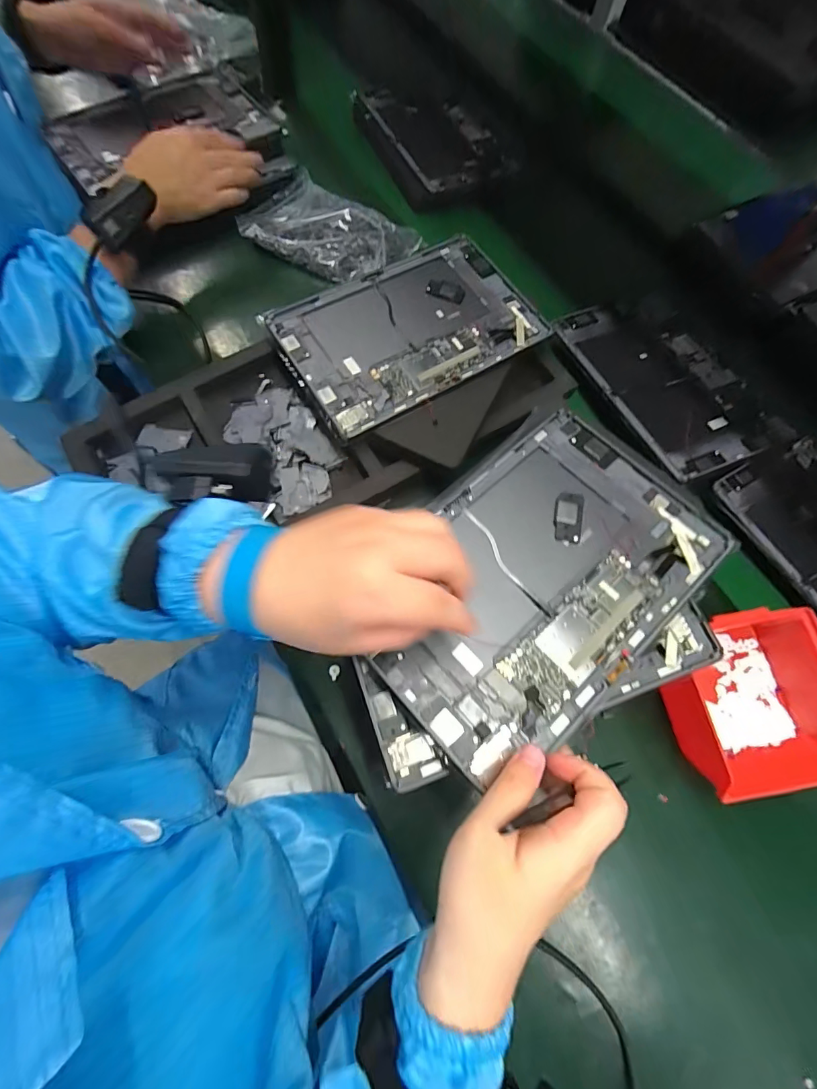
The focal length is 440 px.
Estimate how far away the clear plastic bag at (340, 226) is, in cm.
56.7
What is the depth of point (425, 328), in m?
0.46
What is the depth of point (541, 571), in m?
0.31
